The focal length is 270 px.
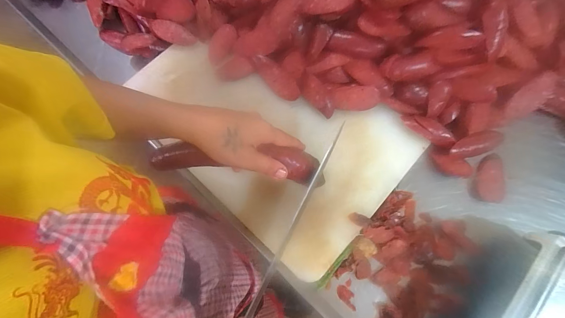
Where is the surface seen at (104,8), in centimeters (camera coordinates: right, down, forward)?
(-33.5, -28.3, 51.3)

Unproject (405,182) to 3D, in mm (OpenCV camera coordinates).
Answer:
(190, 35, 419)

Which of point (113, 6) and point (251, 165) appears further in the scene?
point (113, 6)

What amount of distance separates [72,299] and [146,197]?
0.311 ft

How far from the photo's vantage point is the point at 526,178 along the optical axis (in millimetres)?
428

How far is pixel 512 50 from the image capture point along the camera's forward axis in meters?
0.410

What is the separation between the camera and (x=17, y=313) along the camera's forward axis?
0.493 feet

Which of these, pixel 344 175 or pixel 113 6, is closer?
pixel 344 175

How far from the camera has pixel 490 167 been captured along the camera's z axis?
424mm

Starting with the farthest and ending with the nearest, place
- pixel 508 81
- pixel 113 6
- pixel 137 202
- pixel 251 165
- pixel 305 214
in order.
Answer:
pixel 113 6
pixel 508 81
pixel 305 214
pixel 251 165
pixel 137 202

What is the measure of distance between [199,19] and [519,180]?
22.88 inches

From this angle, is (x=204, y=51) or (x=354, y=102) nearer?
(x=354, y=102)

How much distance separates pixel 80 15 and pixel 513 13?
778 mm

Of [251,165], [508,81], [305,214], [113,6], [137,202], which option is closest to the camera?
[137,202]

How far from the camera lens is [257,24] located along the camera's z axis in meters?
0.451

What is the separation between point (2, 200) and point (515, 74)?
2.000 feet

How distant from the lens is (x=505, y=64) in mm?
416

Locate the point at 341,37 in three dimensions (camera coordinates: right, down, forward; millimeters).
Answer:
(91, -185, 417)

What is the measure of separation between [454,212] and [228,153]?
349mm

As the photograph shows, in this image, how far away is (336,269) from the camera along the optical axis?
38.0 centimetres

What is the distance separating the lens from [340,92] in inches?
16.80

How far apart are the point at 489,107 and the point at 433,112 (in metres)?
0.092

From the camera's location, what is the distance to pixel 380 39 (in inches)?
15.92
